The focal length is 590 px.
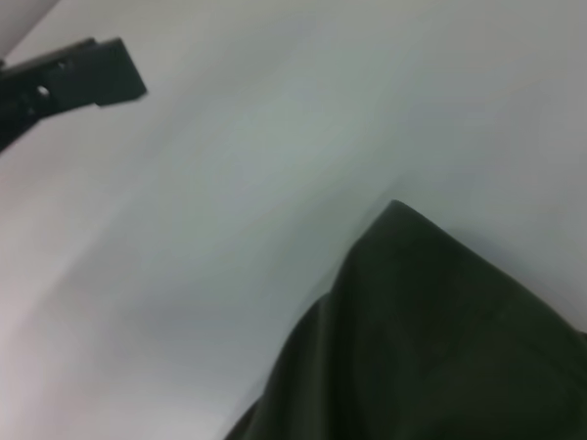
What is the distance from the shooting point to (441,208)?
359mm

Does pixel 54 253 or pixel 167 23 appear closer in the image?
pixel 54 253

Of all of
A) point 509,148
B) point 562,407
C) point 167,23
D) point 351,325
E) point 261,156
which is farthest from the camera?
point 167,23

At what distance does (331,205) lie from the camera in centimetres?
39.0

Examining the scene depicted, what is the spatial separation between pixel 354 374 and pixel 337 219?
12.4cm

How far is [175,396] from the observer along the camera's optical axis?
0.366 meters

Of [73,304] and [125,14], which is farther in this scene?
[125,14]

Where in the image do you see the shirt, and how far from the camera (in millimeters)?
[425,350], 273 millimeters

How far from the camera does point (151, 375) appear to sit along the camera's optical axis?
1.250 ft

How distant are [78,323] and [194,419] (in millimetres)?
129

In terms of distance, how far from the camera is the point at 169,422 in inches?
14.15

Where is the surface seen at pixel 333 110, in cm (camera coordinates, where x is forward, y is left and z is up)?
(43.2, -2.9, 7.9)

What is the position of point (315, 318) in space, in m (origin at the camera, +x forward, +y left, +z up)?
(0.319, -0.012, -0.053)

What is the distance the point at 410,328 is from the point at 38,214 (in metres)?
0.359

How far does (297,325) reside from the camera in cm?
32.5

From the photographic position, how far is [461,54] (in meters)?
0.408

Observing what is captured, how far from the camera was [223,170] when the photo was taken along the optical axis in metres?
0.444

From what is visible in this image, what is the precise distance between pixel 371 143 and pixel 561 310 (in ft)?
0.535
